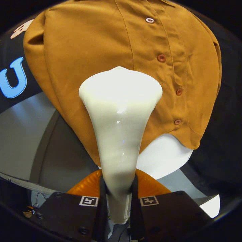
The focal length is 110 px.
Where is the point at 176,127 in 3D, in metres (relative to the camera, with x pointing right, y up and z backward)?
(0.137, -0.017, -0.249)

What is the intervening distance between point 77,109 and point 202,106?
0.28 metres

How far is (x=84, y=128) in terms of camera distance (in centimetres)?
19.5

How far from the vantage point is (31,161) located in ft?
0.28

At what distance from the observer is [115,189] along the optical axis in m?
0.10

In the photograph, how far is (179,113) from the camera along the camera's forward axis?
0.22 m

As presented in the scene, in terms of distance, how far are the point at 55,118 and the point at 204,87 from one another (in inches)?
12.59

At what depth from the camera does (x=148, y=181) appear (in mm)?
99

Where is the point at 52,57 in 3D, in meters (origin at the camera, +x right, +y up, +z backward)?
(-0.104, 0.115, -0.117)

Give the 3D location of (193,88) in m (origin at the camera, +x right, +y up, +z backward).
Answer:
(0.158, 0.084, -0.192)

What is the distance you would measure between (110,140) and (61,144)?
0.349 feet

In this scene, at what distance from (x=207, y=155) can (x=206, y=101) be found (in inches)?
27.79

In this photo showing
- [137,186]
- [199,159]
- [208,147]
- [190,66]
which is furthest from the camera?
[199,159]

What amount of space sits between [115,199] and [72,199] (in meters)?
0.06

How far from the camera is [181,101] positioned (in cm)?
20.7

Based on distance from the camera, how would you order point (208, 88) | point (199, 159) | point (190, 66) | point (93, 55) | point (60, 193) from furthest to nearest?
1. point (199, 159)
2. point (208, 88)
3. point (190, 66)
4. point (93, 55)
5. point (60, 193)

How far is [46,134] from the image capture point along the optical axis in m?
0.13

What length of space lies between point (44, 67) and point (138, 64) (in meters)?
0.15

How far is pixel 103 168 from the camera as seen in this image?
0.11m

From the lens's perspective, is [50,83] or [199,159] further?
[199,159]

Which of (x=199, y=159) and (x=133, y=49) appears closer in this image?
(x=133, y=49)

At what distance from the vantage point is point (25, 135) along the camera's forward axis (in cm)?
12.4

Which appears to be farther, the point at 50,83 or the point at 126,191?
the point at 50,83
